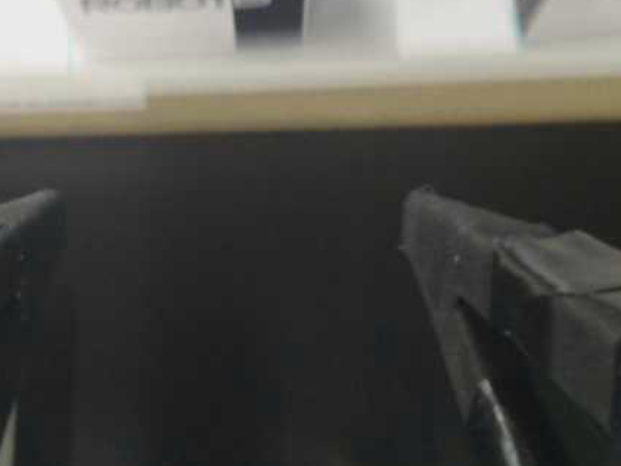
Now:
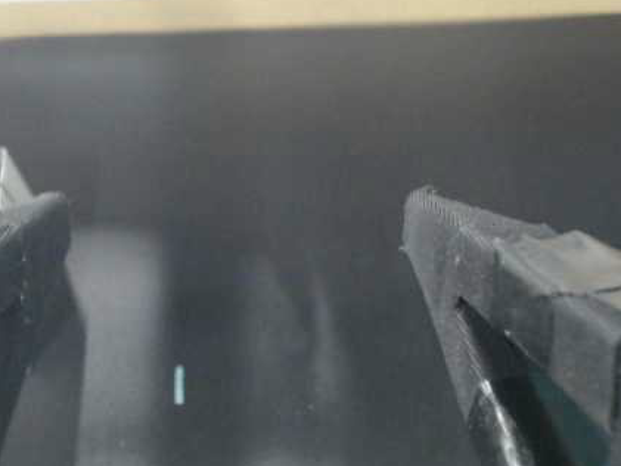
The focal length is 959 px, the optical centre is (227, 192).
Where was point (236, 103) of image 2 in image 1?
[246, 236]
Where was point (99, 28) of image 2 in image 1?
[71, 129]
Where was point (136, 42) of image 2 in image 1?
[118, 144]
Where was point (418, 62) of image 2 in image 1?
[469, 178]
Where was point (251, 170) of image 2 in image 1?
[266, 330]
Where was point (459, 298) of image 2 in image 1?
on the gripper
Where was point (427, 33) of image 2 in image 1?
[480, 136]
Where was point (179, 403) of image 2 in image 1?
out of view
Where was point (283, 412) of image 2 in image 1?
out of view
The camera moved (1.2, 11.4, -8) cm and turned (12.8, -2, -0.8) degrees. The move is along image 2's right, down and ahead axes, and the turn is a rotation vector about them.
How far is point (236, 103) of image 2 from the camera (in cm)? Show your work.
In image 1: (246, 236)
Lens distortion: small
Without the rotation = (246, 236) rotated by (-12.8, 2, 0.8) degrees = (279, 457)
Shift in y = 457 - 103 = 354 px
Pixels from centre = 457 - 192 = 265 px
Depth = (focal length * move down - pixels from centre * move ahead) / shift = (959 * 11.4 - 265 * (-8)) / 354 = (10932.6 - (-2120)) / 354 = 13052.6 / 354 = 36.9 cm
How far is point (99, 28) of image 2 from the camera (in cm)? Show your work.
In image 1: (71, 129)
Lens distortion: small
Without the rotation = (71, 129) rotated by (-12.8, 2, 0.8) degrees = (103, 342)
Shift in y = 342 - 28 = 314 px
Pixels from centre = 342 - 192 = 150 px
Depth = (focal length * move down - pixels from centre * move ahead) / shift = (959 * 11.4 - 150 * (-8)) / 314 = (10932.6 - (-1200)) / 314 = 12132.6 / 314 = 38.6 cm
